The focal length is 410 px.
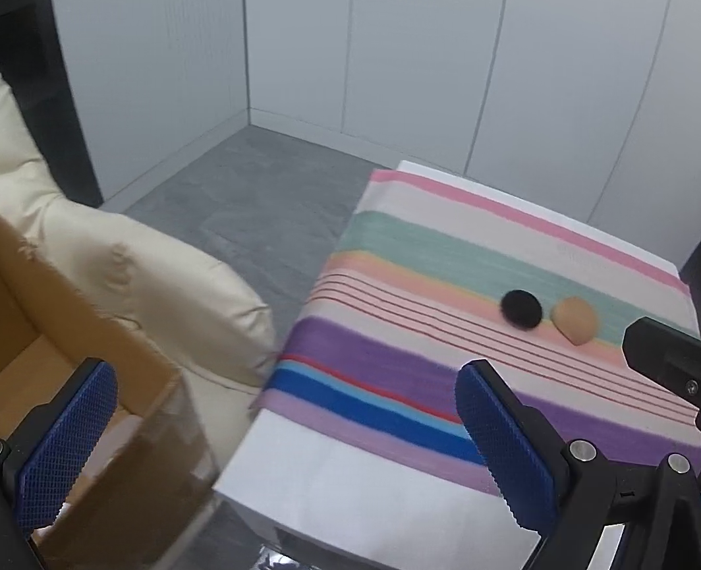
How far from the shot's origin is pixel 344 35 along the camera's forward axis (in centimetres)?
114.6

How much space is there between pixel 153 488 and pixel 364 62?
1.318 m

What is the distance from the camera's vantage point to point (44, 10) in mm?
567

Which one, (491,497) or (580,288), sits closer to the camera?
(491,497)

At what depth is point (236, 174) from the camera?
132.8cm

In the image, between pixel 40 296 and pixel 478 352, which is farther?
pixel 478 352

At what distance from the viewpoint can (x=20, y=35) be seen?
0.548 meters

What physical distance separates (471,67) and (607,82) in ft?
1.408

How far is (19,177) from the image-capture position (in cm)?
36.8

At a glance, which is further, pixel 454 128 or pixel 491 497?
pixel 454 128

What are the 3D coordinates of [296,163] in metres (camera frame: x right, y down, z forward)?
(-0.188, -0.435, 1.401)

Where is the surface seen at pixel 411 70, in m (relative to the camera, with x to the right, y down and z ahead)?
(0.215, -0.666, 1.146)

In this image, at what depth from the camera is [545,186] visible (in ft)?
3.956

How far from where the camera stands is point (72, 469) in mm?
71

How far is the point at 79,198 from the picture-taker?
955 millimetres

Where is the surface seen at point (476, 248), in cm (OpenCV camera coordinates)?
(16.7, -4.5, 51.5)

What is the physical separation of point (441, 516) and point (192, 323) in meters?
0.288

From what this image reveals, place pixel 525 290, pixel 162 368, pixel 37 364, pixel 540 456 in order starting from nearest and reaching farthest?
pixel 540 456 → pixel 162 368 → pixel 37 364 → pixel 525 290

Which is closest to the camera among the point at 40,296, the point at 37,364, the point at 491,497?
the point at 40,296

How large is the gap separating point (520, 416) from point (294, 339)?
1.094 feet

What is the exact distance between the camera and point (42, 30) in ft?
1.953

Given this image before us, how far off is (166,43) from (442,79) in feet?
2.841

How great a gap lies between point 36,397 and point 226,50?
1.331 m
